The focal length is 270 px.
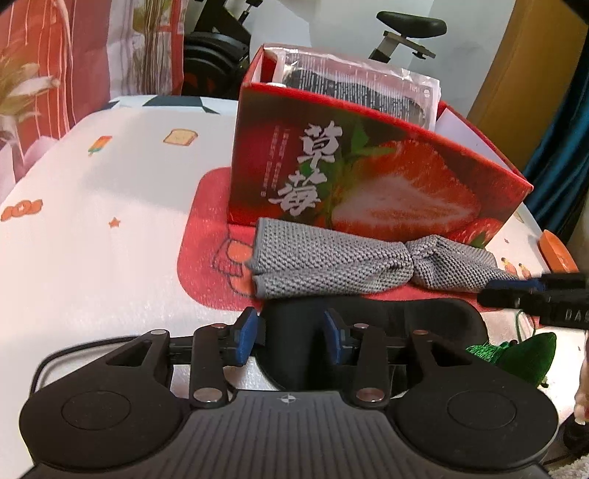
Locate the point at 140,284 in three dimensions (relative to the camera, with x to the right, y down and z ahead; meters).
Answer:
(-0.113, 0.028, 0.188)

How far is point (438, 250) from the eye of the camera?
0.794 ft

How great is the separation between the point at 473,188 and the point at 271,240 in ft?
0.64

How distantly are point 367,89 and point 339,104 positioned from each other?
0.691 ft

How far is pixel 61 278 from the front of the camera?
169mm

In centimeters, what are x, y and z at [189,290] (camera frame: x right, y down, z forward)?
(-7.5, 3.2, 19.7)

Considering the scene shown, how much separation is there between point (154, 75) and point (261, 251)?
0.63m

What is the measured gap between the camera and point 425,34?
608 mm

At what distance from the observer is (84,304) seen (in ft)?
0.54

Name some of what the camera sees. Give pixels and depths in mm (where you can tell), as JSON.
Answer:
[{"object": "black sleep mask", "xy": [368, 317]}, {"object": "strawberry box", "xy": [368, 177], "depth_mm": 211}]

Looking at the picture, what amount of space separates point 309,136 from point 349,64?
0.730 ft

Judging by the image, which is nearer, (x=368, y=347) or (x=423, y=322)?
(x=368, y=347)

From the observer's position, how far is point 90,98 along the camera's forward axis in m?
0.33

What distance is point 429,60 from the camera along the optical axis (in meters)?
0.84

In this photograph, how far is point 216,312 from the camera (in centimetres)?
19.1

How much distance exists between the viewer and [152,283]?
0.19m

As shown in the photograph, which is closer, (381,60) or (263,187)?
(263,187)

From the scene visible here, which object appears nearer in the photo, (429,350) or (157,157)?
(429,350)
